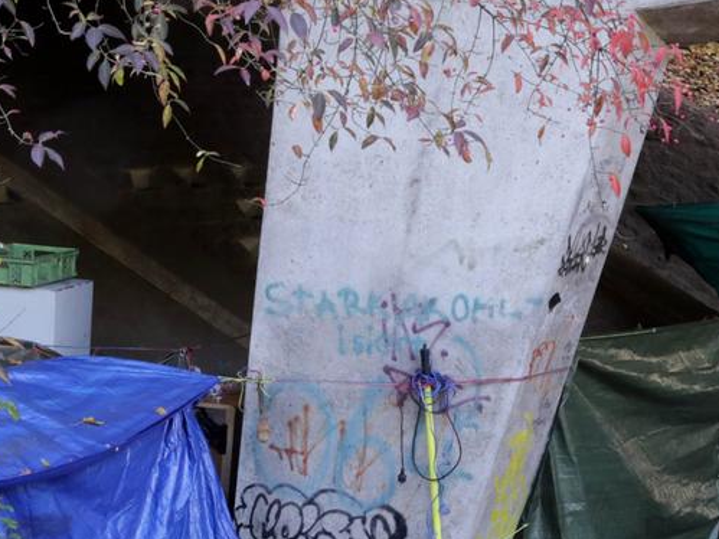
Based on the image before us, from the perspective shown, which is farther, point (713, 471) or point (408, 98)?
point (713, 471)

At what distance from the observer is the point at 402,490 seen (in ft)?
22.1

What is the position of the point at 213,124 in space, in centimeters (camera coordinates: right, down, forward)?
(-142, -141, 1410)

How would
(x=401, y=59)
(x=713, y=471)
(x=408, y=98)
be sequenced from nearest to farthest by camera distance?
(x=408, y=98)
(x=401, y=59)
(x=713, y=471)

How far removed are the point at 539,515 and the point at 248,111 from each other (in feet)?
25.0

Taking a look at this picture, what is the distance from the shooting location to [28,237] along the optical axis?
12695mm

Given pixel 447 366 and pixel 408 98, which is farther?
pixel 447 366

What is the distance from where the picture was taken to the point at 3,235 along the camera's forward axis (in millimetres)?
12599

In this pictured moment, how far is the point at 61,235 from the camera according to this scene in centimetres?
1281

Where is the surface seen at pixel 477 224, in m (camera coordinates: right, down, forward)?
(0.53, -0.20, 6.57)

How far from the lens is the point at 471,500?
667 cm

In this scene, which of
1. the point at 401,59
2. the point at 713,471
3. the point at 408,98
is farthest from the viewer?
the point at 713,471

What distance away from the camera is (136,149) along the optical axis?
13775 mm

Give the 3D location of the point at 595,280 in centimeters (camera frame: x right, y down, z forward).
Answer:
(111, 5, 691)

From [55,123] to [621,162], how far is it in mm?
8756

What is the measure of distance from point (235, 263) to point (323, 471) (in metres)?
6.28

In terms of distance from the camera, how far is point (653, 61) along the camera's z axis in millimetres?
6057

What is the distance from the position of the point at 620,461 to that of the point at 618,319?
6.00 m

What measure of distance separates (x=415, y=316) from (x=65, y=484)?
1781mm

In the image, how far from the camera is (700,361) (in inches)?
337

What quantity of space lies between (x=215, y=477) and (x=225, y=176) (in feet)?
24.5

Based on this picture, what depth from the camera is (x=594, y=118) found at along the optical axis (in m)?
5.25
